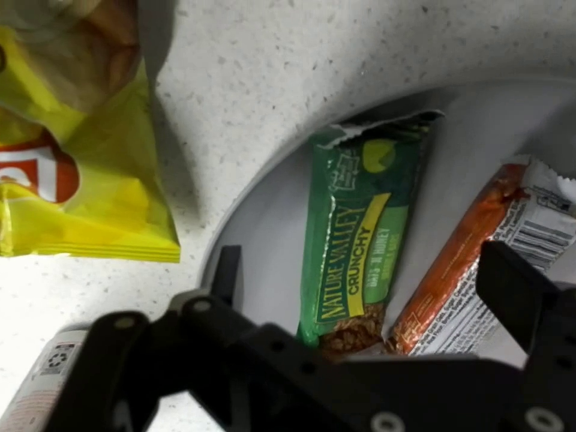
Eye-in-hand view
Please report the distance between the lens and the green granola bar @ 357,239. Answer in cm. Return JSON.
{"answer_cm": 18.4}

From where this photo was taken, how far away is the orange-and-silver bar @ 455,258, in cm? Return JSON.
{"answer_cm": 20.5}

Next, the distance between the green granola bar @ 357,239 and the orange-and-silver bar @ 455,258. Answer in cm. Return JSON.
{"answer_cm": 5.4}

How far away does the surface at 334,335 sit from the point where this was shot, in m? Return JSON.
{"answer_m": 0.213}

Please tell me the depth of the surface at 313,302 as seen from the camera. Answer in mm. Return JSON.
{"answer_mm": 200}

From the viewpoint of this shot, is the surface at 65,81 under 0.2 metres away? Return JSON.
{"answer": true}

